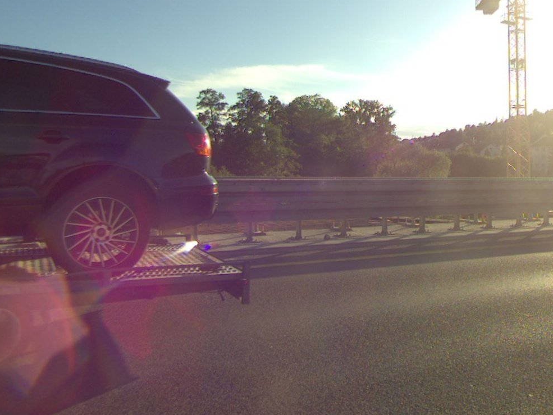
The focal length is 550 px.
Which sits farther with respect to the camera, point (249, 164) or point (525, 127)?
point (525, 127)

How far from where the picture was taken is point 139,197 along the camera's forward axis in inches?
186

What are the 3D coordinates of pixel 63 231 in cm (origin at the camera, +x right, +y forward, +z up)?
(-163, 458, -17)

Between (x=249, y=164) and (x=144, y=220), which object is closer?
(x=144, y=220)

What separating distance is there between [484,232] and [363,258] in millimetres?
4423

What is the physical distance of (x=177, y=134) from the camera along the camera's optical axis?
15.9 feet

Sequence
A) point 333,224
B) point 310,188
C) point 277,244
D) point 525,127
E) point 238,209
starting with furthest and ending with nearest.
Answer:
point 525,127 → point 333,224 → point 277,244 → point 310,188 → point 238,209

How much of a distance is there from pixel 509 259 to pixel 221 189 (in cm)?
541

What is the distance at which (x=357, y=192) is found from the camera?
10.9m

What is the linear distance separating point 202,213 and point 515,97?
221ft

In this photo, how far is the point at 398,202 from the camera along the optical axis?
1141 cm

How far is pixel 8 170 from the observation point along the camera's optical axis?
4.31 m

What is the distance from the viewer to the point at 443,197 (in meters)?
11.8

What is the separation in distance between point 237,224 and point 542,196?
1058cm

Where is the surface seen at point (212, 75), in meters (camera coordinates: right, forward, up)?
(-0.58, 5.14, 1.17)

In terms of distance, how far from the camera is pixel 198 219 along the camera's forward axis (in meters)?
4.86

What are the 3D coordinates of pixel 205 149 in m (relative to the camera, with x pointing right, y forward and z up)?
(-0.60, 4.87, 0.49)

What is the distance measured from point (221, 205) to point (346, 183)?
20.0ft

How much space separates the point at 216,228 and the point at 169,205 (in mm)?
487

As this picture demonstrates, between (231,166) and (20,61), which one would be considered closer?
(20,61)

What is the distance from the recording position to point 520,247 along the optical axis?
9481mm

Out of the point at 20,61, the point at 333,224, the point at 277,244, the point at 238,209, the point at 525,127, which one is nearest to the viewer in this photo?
the point at 20,61

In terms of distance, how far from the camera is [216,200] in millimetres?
5178
